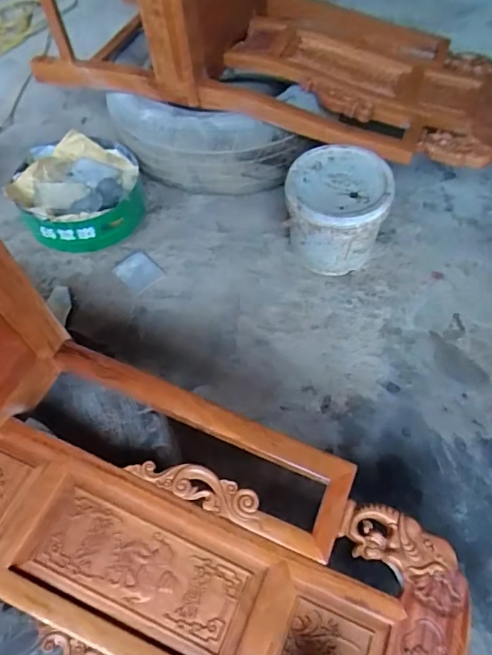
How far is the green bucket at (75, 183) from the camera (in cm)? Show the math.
Edges: (5, 193), (144, 193)
Physical span ≈ 31.1 cm
Span in the image = 144 − 5 = 139 px
Focal length ≈ 490 px
Distance = focal length × physical span / span in the image = 490 × 31.1 / 139 = 109.6 cm
